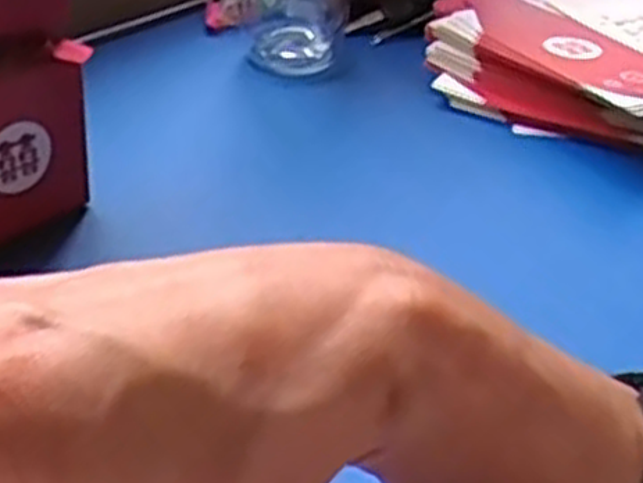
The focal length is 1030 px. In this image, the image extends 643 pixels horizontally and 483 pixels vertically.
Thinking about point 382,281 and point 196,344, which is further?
point 382,281

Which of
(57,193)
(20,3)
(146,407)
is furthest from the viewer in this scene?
(57,193)

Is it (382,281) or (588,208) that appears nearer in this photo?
(382,281)

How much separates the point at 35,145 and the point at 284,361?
0.354 meters

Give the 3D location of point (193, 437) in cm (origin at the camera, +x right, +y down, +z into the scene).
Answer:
(-2.0, 3.1, 16.9)

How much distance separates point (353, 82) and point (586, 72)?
159 millimetres

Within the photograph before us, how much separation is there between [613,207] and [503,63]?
12.2cm

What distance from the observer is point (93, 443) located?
16.4 cm

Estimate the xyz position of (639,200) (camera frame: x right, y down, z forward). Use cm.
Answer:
(20.6, -2.7, 66.6)

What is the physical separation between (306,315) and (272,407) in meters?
0.018

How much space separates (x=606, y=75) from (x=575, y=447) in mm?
435

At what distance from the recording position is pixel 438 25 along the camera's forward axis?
27.13 inches

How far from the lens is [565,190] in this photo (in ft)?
2.218

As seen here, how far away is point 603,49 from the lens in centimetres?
65.8

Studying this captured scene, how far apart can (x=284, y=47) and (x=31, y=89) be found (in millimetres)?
255

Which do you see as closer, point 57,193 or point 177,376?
point 177,376

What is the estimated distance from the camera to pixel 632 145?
2.022ft

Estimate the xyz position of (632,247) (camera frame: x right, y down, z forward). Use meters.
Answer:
(0.212, 0.004, 0.702)

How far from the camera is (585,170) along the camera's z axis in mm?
652

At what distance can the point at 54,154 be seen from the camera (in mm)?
510

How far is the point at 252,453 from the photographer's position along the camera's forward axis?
0.566 feet

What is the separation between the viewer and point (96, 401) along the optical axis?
0.538ft

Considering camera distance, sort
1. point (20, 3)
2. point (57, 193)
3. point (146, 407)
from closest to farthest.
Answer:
point (146, 407)
point (20, 3)
point (57, 193)
